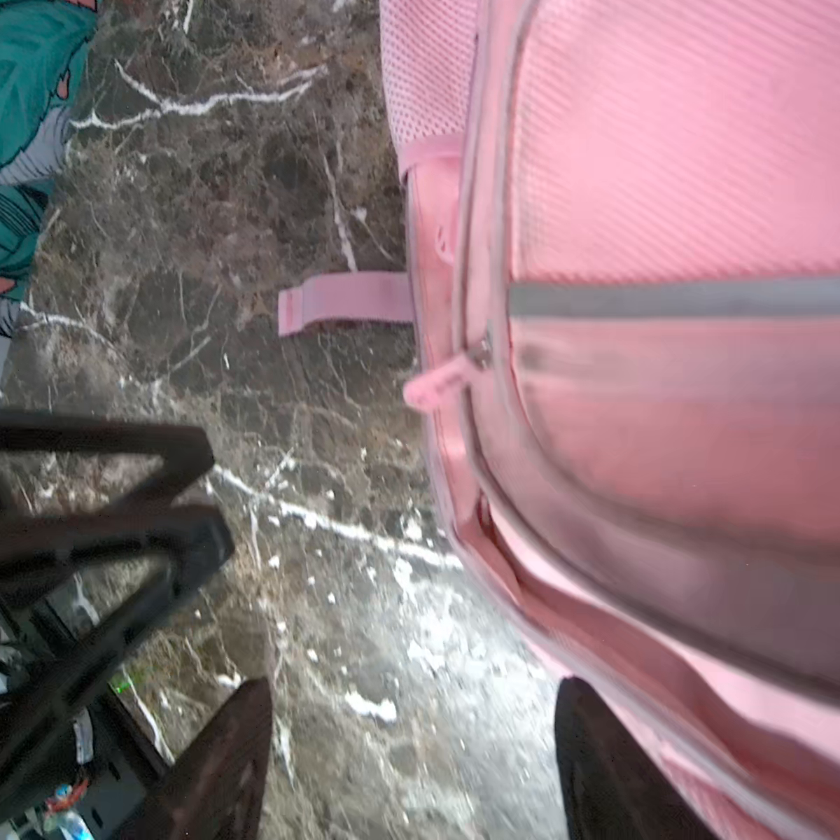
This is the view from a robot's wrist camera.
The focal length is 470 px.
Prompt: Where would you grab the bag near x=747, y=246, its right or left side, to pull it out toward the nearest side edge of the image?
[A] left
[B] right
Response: B

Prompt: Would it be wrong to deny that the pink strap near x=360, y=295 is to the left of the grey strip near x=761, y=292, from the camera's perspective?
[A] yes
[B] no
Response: A

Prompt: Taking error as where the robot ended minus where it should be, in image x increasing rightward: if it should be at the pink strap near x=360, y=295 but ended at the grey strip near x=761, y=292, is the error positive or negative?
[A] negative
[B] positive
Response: B

